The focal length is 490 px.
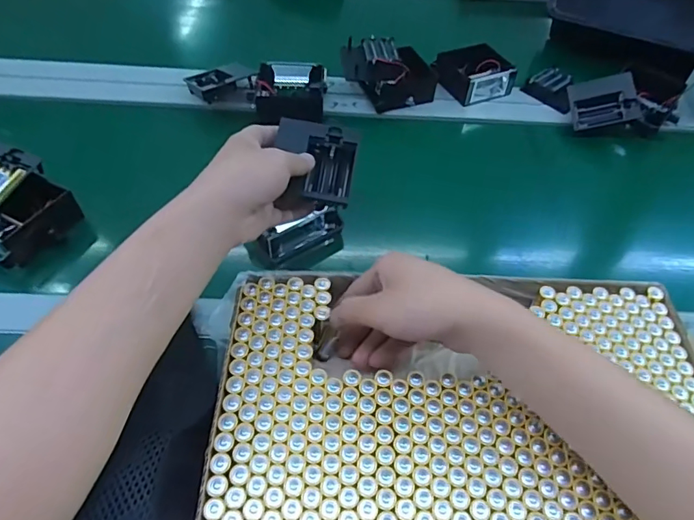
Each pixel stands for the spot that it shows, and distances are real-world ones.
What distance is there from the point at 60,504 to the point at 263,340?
165mm

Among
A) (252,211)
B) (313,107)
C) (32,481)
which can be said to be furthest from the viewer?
(313,107)

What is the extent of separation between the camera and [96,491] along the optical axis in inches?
11.22

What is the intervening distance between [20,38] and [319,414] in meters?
1.300

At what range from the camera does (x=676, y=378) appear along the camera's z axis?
376 mm

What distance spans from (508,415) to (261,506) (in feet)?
0.609

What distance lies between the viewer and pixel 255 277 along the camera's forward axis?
0.425 metres

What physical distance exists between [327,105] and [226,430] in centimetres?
46.6

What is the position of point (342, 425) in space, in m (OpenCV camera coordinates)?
(-0.003, 0.119, 0.353)

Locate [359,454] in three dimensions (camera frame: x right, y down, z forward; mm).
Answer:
(9, 135, 341)

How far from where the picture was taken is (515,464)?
33.7 centimetres

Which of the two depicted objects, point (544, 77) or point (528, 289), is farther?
point (544, 77)

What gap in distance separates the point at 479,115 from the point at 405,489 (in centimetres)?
52.4

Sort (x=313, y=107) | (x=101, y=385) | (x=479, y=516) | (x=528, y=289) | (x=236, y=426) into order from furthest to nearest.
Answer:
1. (x=313, y=107)
2. (x=528, y=289)
3. (x=236, y=426)
4. (x=479, y=516)
5. (x=101, y=385)

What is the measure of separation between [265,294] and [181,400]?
109mm

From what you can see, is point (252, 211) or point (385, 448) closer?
point (385, 448)

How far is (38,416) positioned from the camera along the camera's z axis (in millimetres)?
264

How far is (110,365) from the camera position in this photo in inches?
11.47

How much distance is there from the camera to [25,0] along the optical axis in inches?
44.45

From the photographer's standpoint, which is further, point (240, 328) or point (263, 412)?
point (240, 328)

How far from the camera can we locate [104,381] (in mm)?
289

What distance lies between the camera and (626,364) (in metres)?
0.385

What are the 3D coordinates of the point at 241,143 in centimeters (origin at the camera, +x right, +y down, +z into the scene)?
(-8.7, -9.7, 41.3)
